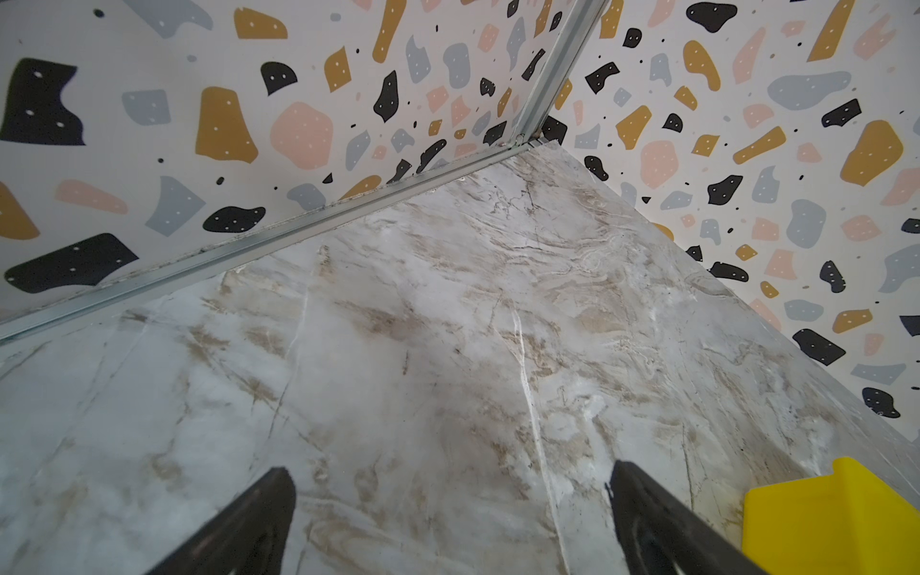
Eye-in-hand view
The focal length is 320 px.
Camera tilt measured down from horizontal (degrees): 47
